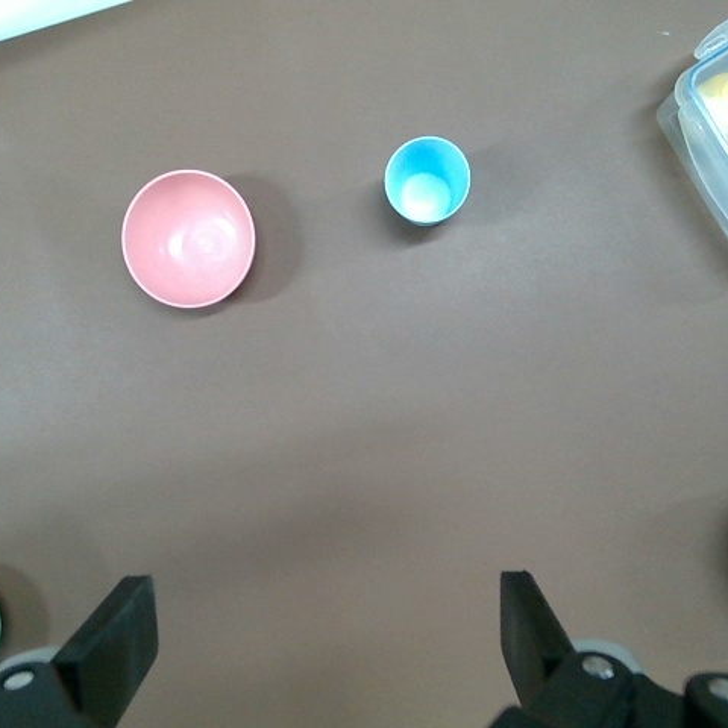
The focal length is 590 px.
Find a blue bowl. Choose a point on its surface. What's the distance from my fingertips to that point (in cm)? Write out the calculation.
Where the fingertips would meet: pixel (330, 580), depth ≈ 16.4 cm
Blue bowl: pixel (428, 173), depth ≈ 59.5 cm
Forward = object depth - fingertip depth = 59.5 - 16.4 = 43.1 cm
Right of the fingertips ≈ 7.1 cm
Down from the fingertips ≈ -25.6 cm
Distance = sqrt(forward^2 + right^2 + down^2) = sqrt(43.1^2 + 7.1^2 + (-25.6)^2) = 50.6 cm
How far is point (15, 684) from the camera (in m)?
0.101
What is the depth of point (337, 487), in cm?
63.5
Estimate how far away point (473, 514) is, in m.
0.625
